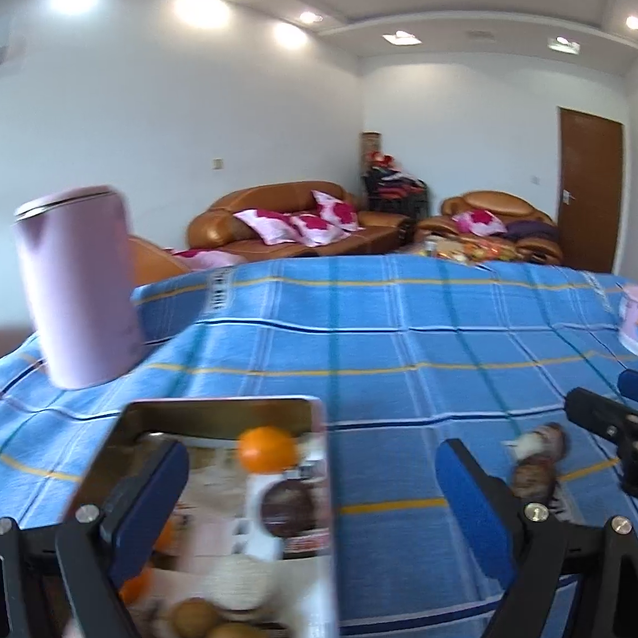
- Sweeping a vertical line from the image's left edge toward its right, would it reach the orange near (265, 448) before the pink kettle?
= no
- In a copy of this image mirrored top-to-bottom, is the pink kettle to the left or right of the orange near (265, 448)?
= left
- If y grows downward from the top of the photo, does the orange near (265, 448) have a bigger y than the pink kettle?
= yes
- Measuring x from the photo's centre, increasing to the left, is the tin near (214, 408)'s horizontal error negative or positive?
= positive
